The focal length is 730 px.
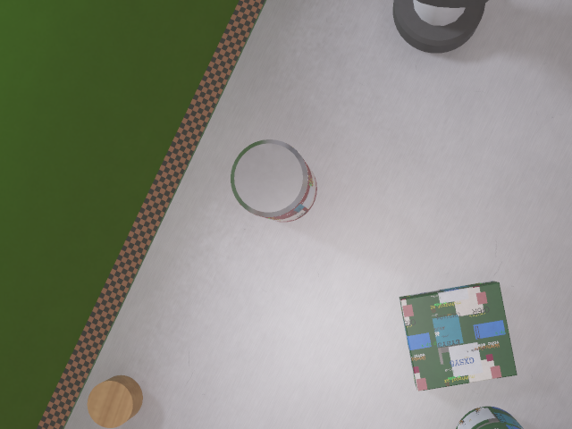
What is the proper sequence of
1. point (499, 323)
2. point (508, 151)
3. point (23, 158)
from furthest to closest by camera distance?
point (23, 158) → point (508, 151) → point (499, 323)

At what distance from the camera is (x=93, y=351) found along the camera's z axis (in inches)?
61.79

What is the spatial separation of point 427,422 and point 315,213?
0.232 m

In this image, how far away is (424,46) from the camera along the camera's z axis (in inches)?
27.84

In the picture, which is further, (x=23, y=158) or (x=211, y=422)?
(x=23, y=158)

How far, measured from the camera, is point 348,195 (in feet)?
2.390

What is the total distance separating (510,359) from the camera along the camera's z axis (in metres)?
0.667

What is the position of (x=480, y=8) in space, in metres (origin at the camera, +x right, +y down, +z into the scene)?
(0.184, -0.195, 0.688)

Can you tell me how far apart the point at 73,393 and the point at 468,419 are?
110.1cm

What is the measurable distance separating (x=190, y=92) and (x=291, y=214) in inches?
37.22

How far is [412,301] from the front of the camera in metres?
0.679

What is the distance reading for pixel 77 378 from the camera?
1571mm

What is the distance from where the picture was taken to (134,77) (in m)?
1.231

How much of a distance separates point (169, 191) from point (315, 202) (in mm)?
881

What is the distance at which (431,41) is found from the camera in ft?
2.274

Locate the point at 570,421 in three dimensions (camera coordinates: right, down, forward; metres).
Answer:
(0.273, 0.199, 0.695)
